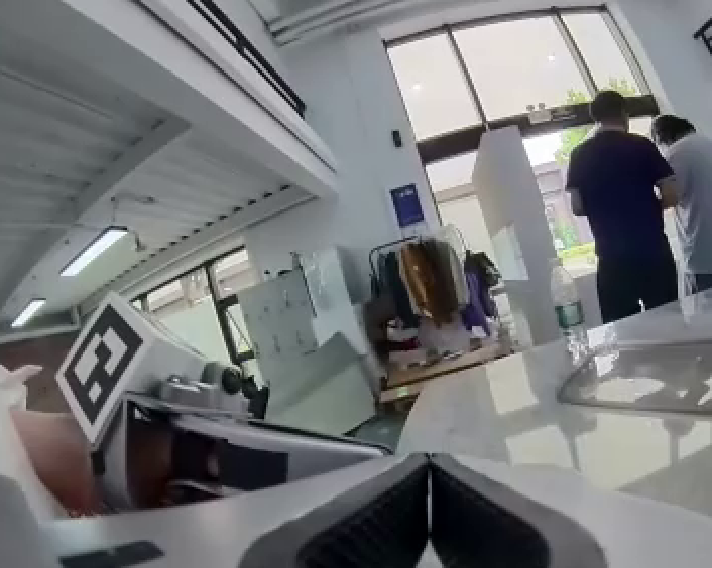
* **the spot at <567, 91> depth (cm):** 306.7
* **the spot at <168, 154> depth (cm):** 238.7
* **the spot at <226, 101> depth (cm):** 179.1
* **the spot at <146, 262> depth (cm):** 463.6
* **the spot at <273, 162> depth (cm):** 259.2
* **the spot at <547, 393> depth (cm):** 46.0
